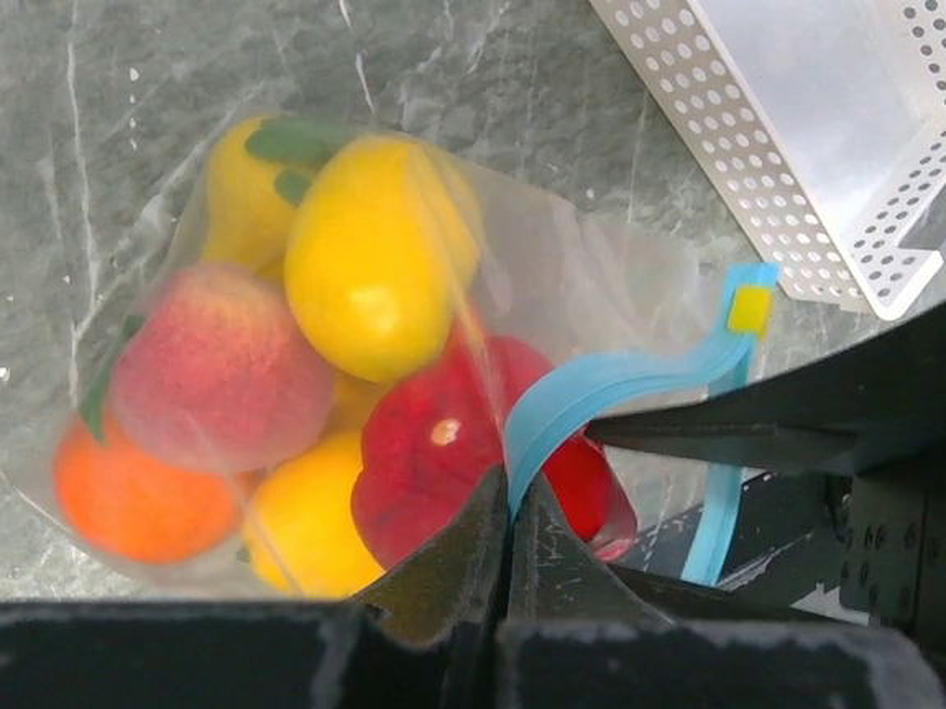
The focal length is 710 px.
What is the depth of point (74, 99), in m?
0.305
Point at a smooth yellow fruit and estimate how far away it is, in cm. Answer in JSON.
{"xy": [385, 233], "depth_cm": 23.1}
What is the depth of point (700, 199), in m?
0.459
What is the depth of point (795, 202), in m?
0.407
